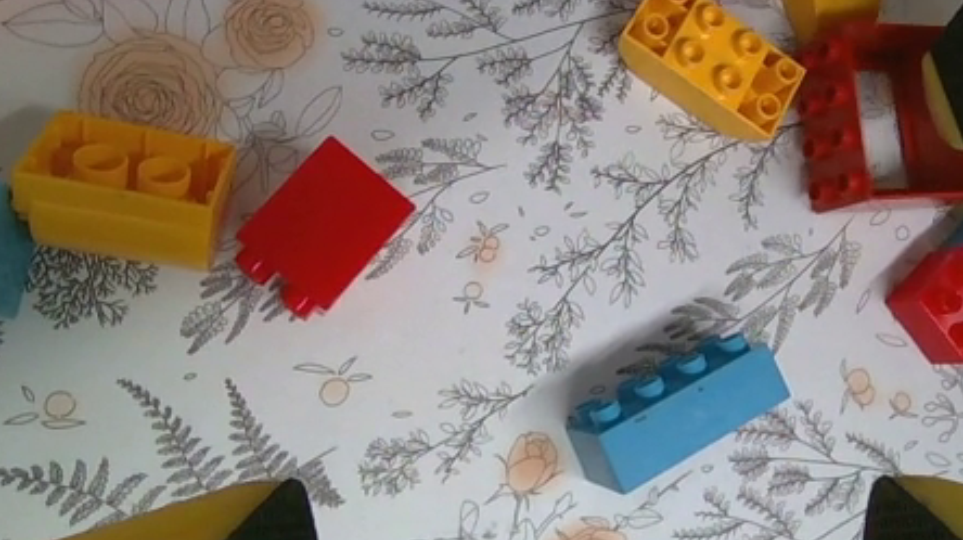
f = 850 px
(1) Suppose the robot wants the blue brick at (673,408) dead centre in its view. Should it rotate the camera right or left?
Solution: right
(2) In the picture, is moving to the blue brick at (673,408) from the centre a move away from or towards the right edge?
Solution: towards
